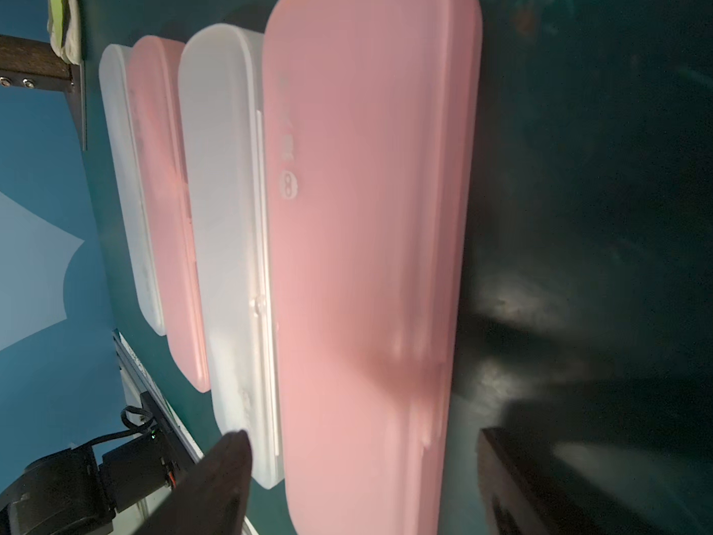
The along-axis distance from the fingertips to the pink case near column 370, row 39 works out to 3.9cm.
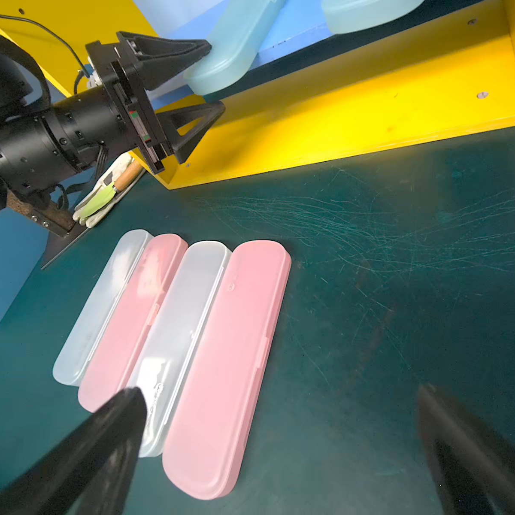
The along-axis distance from the fingertips to the pink case near column 209, row 431 works out to 9.4cm.
